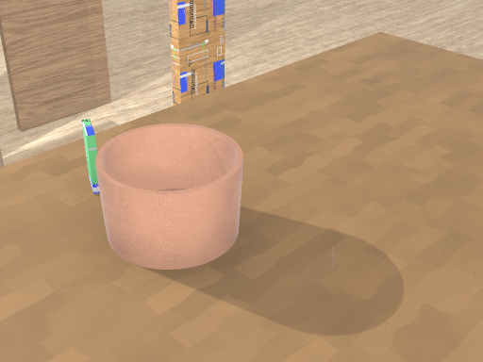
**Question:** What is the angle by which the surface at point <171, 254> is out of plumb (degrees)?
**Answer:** 2 degrees

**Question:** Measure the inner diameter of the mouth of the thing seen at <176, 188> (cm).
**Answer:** 9.9 centimeters

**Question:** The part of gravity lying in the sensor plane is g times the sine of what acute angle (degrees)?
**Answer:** 59 degrees

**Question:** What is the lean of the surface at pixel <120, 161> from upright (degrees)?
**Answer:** 2 degrees

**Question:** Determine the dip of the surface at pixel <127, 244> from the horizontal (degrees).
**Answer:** 88 degrees

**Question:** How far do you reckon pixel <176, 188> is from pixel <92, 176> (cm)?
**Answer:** 7.1 centimeters

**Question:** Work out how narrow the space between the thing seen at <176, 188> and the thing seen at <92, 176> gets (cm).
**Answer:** 2.9 centimeters

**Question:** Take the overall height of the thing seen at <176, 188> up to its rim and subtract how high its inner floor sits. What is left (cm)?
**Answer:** 5.9 centimeters

